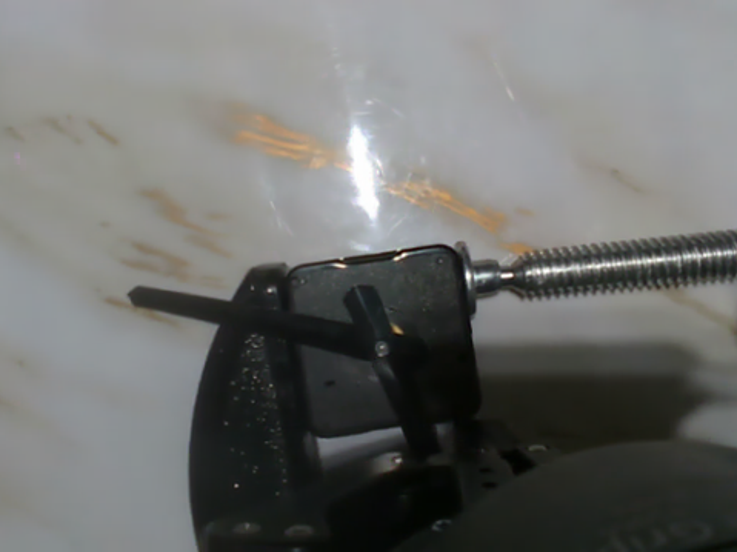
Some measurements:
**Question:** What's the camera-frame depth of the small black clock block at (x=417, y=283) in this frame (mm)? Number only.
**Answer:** 213

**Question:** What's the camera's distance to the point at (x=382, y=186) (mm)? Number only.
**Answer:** 239

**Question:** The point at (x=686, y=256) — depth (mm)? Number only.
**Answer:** 219

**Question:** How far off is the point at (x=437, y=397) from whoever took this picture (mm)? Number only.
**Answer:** 215

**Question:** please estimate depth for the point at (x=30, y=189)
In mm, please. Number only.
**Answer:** 243

